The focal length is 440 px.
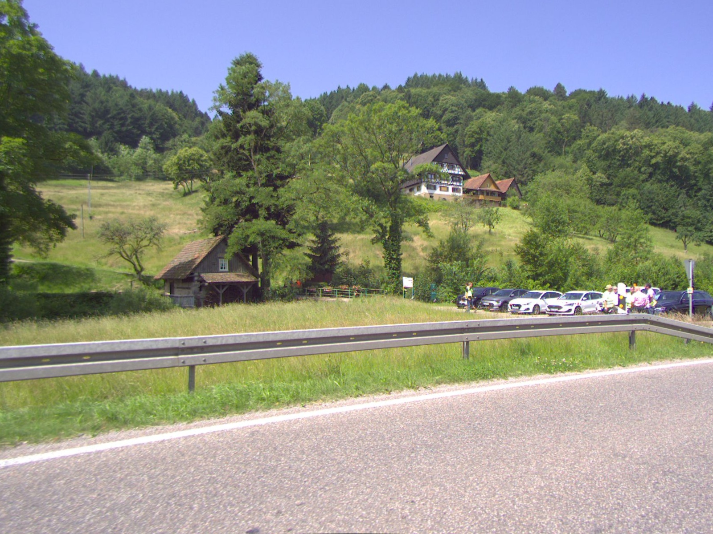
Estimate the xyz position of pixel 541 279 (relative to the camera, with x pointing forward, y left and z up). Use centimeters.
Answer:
(4001, -1688, -112)

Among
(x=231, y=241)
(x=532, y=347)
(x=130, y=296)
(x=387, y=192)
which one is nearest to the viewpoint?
(x=532, y=347)

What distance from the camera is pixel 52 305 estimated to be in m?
31.9

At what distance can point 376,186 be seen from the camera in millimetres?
52486

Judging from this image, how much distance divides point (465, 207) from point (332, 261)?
32925 millimetres

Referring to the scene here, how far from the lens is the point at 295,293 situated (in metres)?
46.1

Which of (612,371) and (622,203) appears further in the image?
(622,203)

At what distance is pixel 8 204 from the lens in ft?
96.3

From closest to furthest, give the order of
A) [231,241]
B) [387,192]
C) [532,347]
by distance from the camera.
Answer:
1. [532,347]
2. [231,241]
3. [387,192]

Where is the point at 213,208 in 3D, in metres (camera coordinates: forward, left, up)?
(38.66, 12.56, 4.96)

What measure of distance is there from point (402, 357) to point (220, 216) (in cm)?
3579

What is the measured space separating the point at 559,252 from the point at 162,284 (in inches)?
1501

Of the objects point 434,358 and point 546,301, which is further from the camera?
point 546,301

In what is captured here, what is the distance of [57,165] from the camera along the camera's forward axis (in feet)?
106

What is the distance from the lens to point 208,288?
128ft

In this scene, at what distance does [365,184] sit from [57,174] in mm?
31503

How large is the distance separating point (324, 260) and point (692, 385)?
132 feet

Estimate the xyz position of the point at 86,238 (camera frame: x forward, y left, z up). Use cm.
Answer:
(6658, 4094, 419)

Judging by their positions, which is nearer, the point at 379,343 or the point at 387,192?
the point at 379,343

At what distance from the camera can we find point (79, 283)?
45.8 meters

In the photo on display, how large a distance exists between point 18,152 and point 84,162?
16.3 ft

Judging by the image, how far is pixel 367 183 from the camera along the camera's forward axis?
53.5 metres

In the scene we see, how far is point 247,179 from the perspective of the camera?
4342 cm
